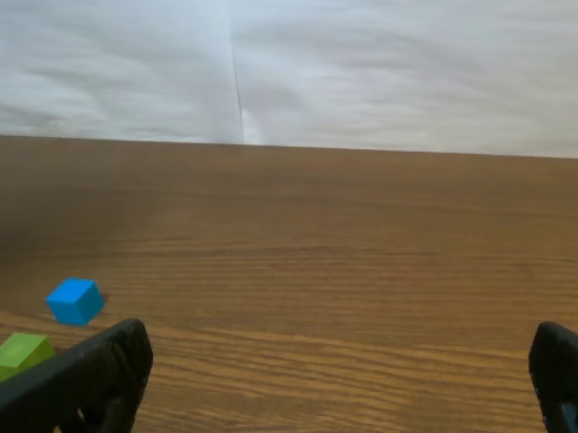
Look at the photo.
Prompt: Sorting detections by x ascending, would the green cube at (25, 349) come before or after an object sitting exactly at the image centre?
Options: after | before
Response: before

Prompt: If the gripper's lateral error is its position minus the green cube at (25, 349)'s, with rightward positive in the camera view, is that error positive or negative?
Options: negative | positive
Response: positive

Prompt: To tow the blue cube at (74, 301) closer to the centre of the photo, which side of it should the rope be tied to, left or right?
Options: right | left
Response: right

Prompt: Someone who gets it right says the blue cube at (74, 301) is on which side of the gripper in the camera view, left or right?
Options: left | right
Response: left

